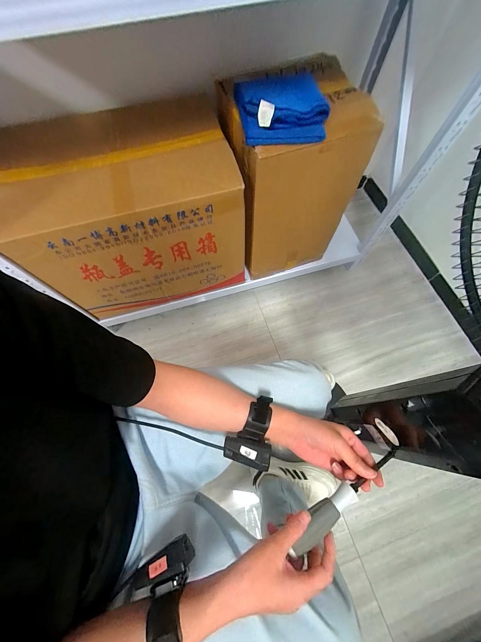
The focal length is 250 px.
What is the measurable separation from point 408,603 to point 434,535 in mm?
216

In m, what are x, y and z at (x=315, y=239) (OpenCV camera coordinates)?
(0.247, -0.271, 0.829)

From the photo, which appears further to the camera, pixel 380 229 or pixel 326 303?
pixel 326 303

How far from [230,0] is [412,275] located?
48.33 inches

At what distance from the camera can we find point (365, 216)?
1.322 m

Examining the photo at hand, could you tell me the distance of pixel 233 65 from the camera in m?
0.526

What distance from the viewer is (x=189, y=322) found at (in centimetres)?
110.7

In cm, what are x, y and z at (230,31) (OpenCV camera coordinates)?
(-1.5, -45.4, 39.2)

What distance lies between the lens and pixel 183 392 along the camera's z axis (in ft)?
1.220

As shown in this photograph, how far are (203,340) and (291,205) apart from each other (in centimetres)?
63.3

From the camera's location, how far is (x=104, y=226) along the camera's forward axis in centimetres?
57.5

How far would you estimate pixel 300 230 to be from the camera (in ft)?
2.615

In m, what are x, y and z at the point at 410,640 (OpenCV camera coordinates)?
(0.511, 0.957, 0.750)

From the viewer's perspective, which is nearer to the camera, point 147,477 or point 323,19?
point 147,477

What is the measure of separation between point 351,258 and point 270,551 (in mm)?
1046

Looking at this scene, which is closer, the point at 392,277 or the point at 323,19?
the point at 323,19

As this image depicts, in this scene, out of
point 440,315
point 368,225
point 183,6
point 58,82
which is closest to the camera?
point 183,6

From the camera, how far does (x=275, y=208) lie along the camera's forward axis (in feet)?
2.324

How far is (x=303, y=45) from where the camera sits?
0.589 metres

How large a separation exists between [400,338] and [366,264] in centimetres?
40.2

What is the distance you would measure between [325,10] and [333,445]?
826mm

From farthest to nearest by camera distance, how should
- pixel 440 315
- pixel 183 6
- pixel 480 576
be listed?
pixel 440 315, pixel 480 576, pixel 183 6

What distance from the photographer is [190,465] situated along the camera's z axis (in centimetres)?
43.4
